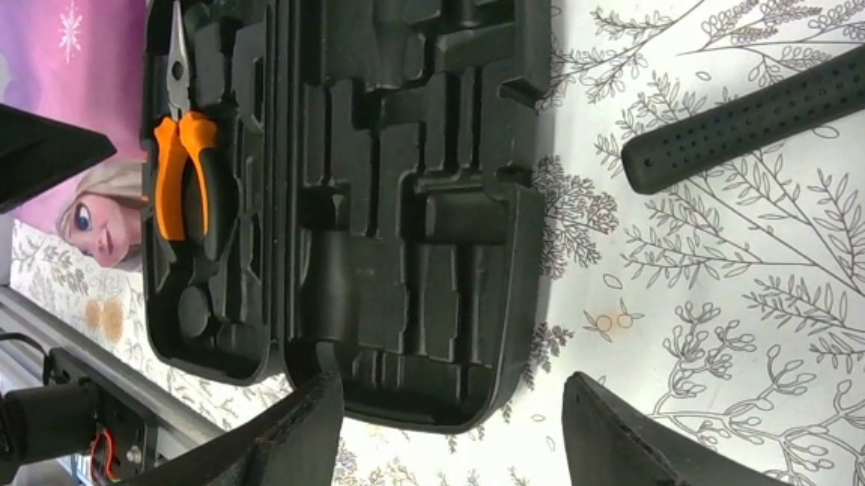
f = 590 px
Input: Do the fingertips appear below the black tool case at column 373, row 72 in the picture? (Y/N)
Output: Y
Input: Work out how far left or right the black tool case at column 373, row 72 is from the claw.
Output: left: 4.0 centimetres
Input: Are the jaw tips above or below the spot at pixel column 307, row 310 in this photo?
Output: below
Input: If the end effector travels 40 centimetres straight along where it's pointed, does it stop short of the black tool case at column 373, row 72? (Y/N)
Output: N
